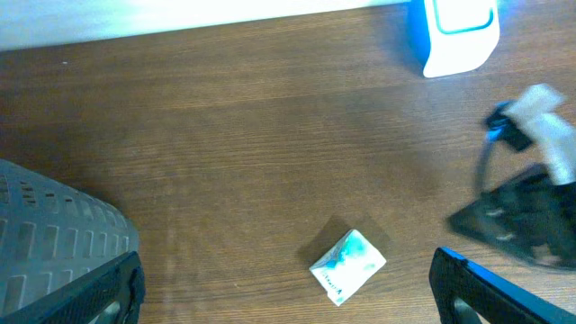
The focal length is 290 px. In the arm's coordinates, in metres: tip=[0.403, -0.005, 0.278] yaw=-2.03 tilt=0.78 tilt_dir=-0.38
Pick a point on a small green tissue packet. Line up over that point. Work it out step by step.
Small green tissue packet: at (353, 260)
Going straight down, the gripper lands at: (304, 260)
Gap right in the image ~ 0.056 m
Gap up in the image ~ 0.001 m
Image right, in the arm's axes = (cos(yaw), sin(yaw)) = (cos(-2.03), sin(-2.03)) = (-0.443, -0.896)
Image up, in the arm's axes = (-sin(yaw), cos(yaw)) = (0.896, -0.443)
Move = gap right * image right + gap up * image up = 0.056 * (-0.443, -0.896) + 0.001 * (0.896, -0.443) = (-0.024, -0.051) m
Goal = tip + move = (0.403, -0.005) + (-0.024, -0.051) = (0.379, -0.056) m
Length of the move = sqrt((-0.024)**2 + (-0.051)**2) = 0.056 m
Lined up to begin with (within 0.02 m)? 0.056 >= 0.02, so no
